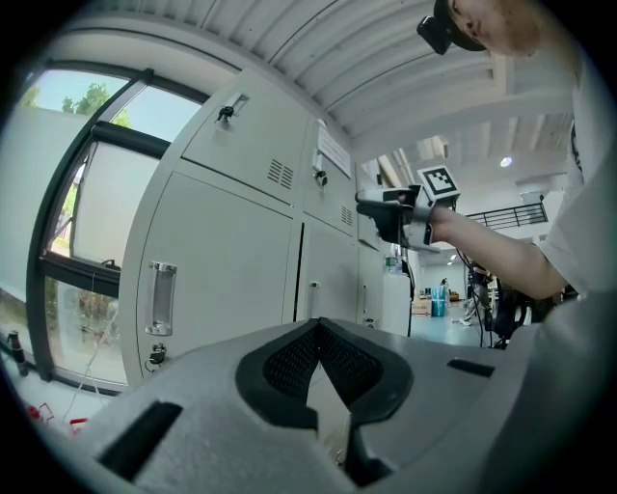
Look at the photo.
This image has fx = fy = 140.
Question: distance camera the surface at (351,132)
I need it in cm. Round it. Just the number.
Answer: 147

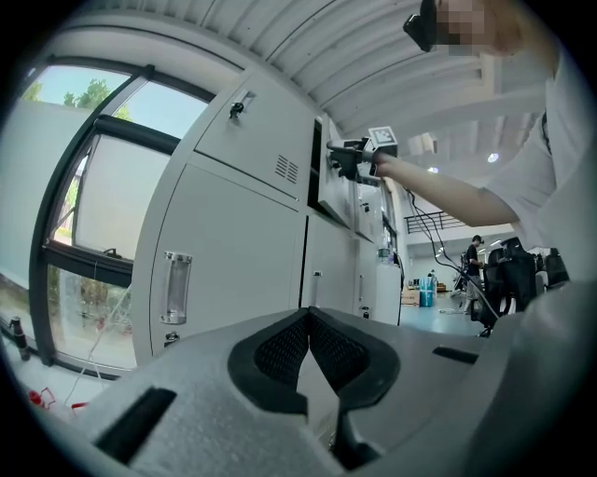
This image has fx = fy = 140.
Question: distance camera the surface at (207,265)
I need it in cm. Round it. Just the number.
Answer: 20

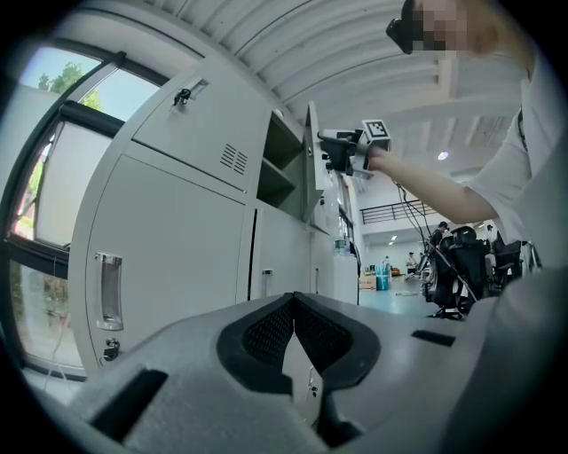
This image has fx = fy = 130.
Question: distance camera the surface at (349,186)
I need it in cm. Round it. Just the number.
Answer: 597

